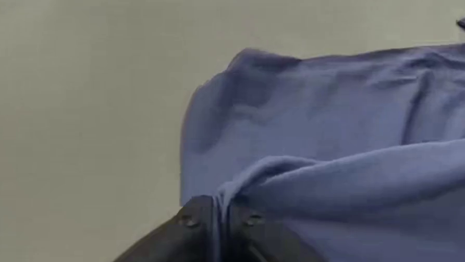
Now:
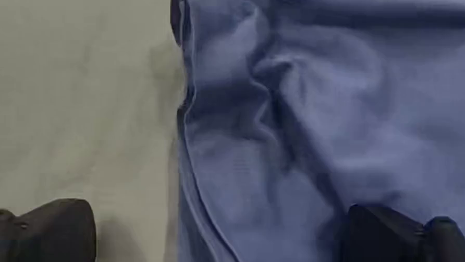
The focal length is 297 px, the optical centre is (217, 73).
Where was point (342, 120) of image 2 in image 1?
out of view
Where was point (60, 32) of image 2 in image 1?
[85, 200]
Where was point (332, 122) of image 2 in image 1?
out of view
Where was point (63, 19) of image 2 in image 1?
[86, 187]
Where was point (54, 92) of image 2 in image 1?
[92, 253]
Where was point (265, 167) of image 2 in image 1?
out of view
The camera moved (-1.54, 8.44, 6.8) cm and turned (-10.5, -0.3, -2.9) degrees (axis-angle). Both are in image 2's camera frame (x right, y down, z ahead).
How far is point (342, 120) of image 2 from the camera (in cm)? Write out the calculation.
Match in image 1: out of view, so can't triangulate
Depth by eye ≈ 14.5 cm
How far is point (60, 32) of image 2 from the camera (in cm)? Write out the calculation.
Match in image 1: (85, 200)
Lens distortion: too large to triangulate
Depth by eye ≈ 16.7 cm
